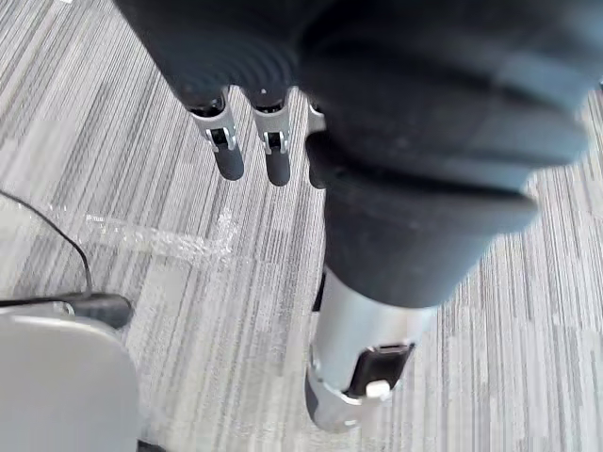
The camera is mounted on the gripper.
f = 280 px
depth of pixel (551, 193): 1049 mm
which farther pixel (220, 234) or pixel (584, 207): pixel (584, 207)
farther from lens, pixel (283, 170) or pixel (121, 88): pixel (121, 88)
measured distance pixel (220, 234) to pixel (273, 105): 482 mm
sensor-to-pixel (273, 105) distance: 128 mm
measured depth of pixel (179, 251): 542 mm
